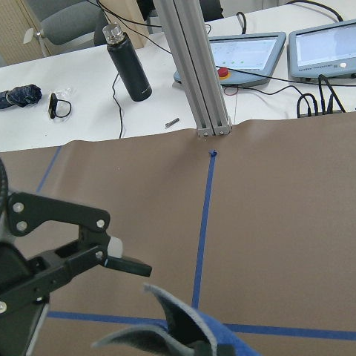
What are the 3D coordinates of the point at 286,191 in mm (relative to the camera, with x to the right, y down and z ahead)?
(181, 23, 571)

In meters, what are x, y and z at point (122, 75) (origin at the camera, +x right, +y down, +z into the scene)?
(-0.163, -0.301, 1.014)

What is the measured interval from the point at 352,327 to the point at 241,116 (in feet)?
1.887

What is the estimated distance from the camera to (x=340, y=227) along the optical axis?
0.502 meters

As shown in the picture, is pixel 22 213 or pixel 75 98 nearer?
pixel 22 213

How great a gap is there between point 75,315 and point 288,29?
3.213ft

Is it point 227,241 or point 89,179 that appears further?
point 89,179

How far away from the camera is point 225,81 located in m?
0.942

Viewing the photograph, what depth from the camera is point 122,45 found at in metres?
0.943

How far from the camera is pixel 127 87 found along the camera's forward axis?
1.045 metres

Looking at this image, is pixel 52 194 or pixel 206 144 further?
pixel 52 194

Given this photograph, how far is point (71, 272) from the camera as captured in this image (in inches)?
9.81

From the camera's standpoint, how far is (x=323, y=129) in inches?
24.80

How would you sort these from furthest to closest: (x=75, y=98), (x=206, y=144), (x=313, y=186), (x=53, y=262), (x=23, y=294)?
(x=75, y=98) → (x=206, y=144) → (x=313, y=186) → (x=53, y=262) → (x=23, y=294)

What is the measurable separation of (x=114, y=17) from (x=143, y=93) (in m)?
0.327

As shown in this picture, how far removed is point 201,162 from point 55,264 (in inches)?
18.10

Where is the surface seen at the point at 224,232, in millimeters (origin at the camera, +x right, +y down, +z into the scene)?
(76, 89, 559)

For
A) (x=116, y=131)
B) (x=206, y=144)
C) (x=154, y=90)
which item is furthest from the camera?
(x=154, y=90)

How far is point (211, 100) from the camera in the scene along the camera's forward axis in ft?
2.074

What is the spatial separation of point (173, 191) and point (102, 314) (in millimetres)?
244

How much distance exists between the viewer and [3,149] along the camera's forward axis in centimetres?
112.8

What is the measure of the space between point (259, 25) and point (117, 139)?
664 mm

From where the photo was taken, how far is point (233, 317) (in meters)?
0.470
